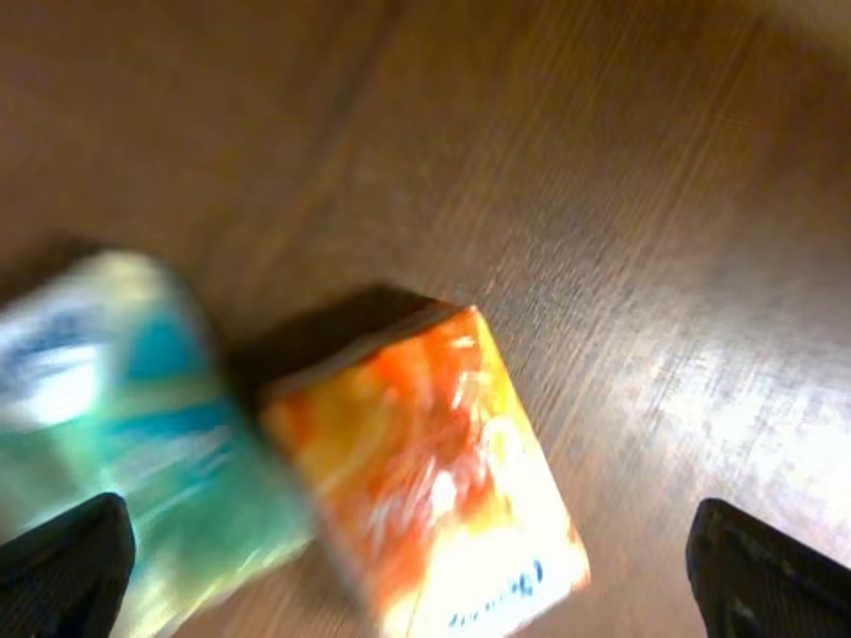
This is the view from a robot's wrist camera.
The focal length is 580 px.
Estimate the distance between the fingertips and the snack packet at pixel 399,426. In millimetres, please.
Answer:
32 millimeters.
